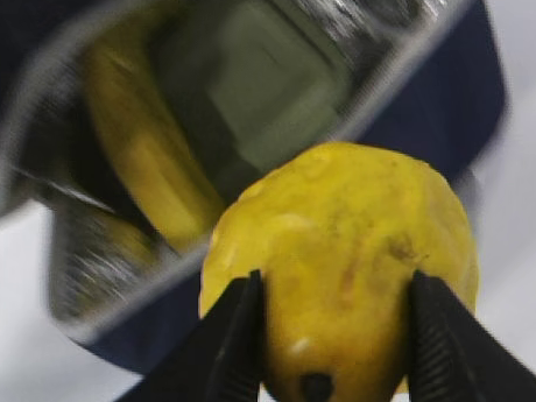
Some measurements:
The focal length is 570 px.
tool tip to the banana seen at 140,145 along axis: 7.4 inches
lateral correction for the banana seen at 140,145: left by 3.9 inches
